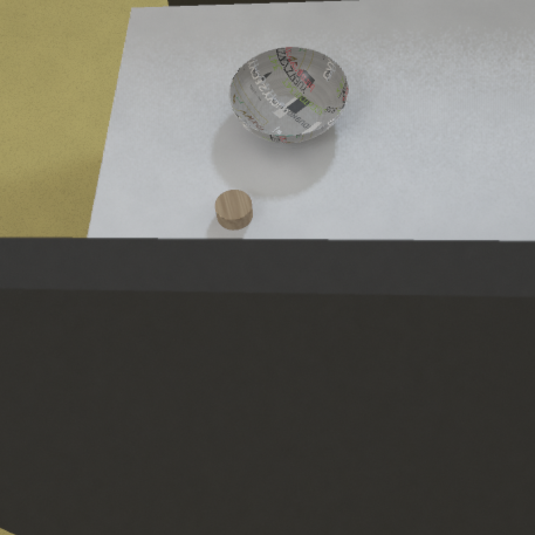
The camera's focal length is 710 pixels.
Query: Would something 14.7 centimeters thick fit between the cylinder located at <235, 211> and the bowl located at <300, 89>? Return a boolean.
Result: false
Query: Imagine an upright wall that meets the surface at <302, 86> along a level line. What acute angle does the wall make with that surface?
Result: 55 degrees
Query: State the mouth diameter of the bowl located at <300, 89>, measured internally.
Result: 15.7 centimeters
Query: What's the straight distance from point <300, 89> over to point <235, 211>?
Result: 23.2 centimeters
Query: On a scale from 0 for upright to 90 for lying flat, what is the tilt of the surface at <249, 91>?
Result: 46 degrees
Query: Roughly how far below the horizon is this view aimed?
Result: 60 degrees
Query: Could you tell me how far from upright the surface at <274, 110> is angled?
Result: 90 degrees
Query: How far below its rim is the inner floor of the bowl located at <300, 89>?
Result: 4.9 centimeters
